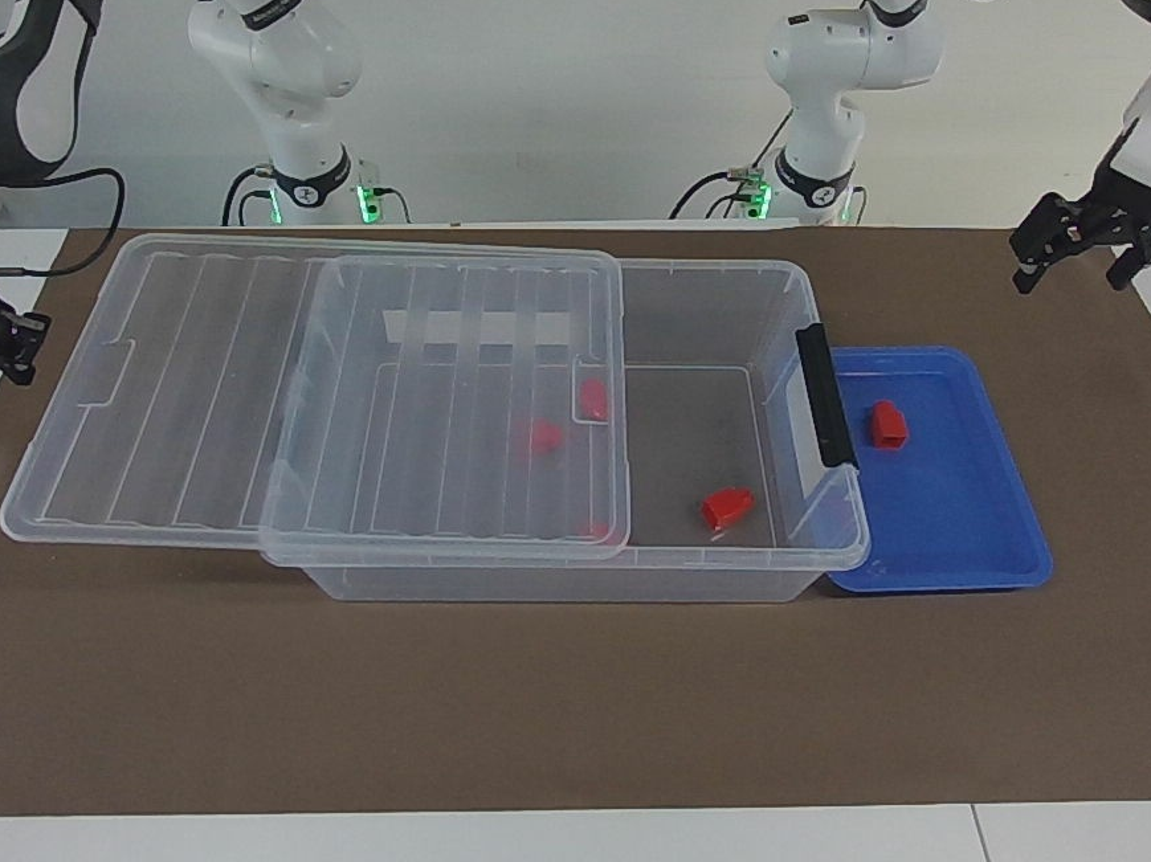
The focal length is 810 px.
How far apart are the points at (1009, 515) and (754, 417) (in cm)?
31.6
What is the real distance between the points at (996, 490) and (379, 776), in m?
0.77
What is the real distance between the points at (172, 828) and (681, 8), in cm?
156.7
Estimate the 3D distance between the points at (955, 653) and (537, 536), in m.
0.49
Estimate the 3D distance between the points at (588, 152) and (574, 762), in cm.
144.5
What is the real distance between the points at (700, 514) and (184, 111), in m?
1.47
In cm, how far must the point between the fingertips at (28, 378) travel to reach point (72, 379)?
4.6
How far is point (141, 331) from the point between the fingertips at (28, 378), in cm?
11.4
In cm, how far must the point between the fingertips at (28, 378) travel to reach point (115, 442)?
12.7
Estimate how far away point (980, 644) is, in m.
0.89
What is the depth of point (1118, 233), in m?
0.67
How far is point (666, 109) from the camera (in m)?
1.82
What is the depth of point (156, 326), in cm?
88.4
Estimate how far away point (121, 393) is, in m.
0.84
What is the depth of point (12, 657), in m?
0.86
